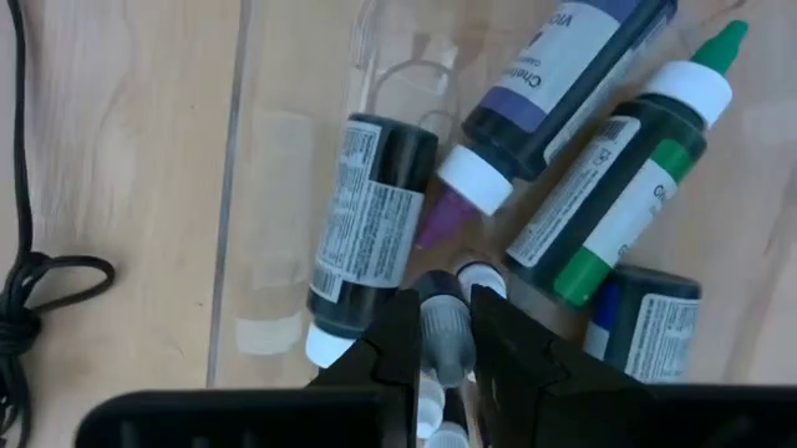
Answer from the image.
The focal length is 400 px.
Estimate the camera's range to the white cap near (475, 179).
143 mm
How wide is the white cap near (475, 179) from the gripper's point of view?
15 mm
